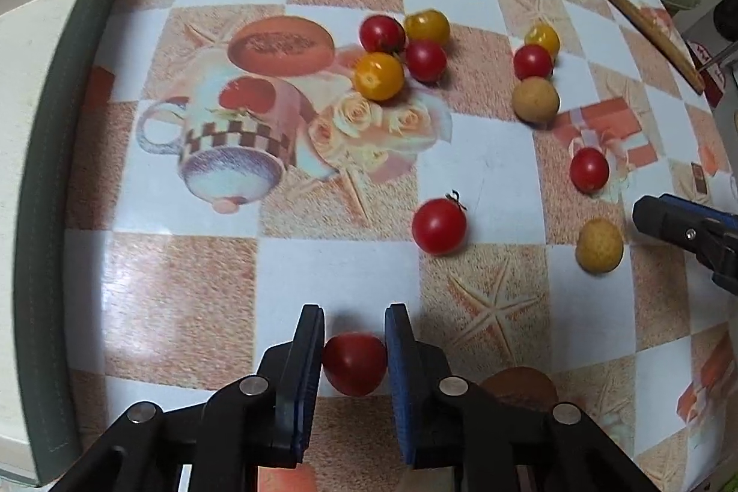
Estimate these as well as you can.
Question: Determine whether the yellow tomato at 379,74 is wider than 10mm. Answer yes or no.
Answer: yes

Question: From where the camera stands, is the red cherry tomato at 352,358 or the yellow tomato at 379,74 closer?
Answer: the red cherry tomato

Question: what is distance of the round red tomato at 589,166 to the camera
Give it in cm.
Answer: about 15.9cm

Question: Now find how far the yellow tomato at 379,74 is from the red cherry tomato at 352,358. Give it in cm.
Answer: about 11.5cm

